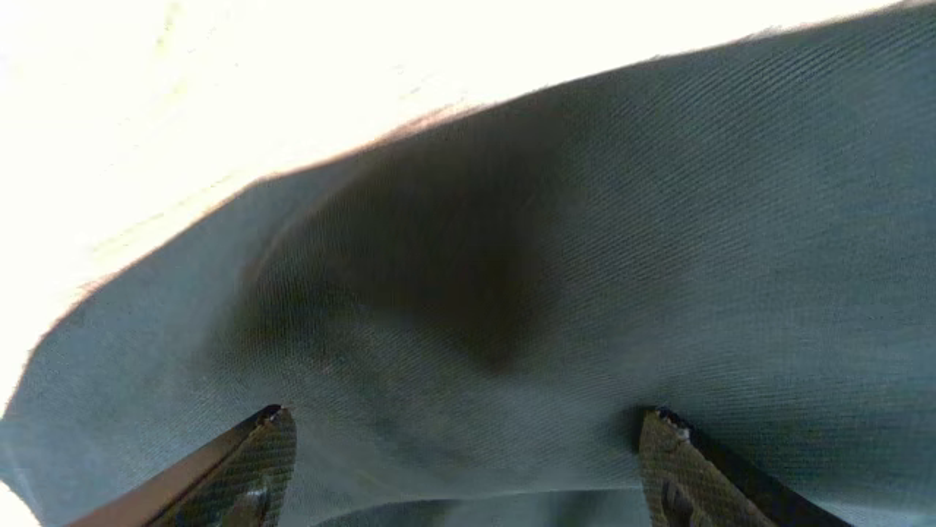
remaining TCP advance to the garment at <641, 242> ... 1.3 cm.
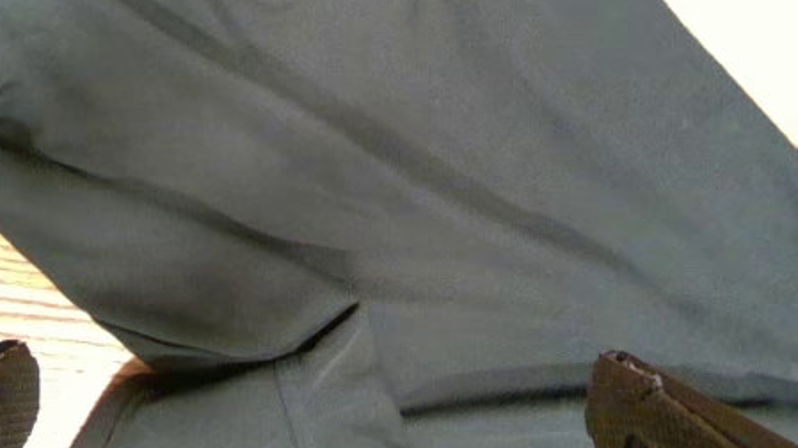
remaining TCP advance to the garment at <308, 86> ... 16.8 cm.
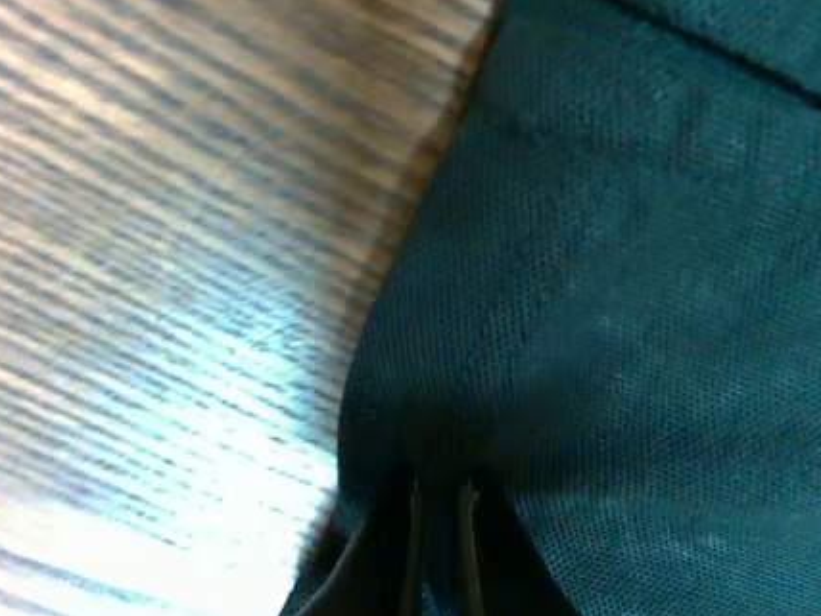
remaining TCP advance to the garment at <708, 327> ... 0.8 cm.
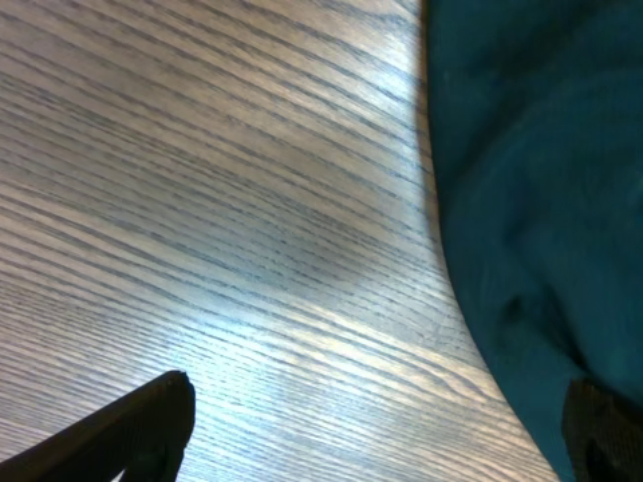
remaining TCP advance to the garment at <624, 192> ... 11.0 cm.
